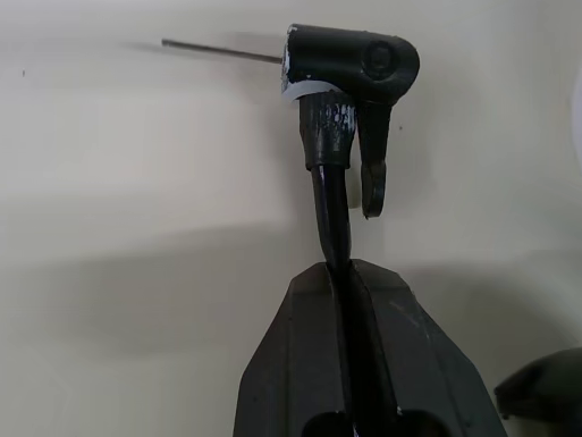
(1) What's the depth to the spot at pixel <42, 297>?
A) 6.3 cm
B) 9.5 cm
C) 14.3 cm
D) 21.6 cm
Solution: B) 9.5 cm
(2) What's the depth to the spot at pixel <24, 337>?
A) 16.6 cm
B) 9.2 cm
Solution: B) 9.2 cm
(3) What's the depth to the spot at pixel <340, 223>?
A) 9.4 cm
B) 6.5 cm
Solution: A) 9.4 cm
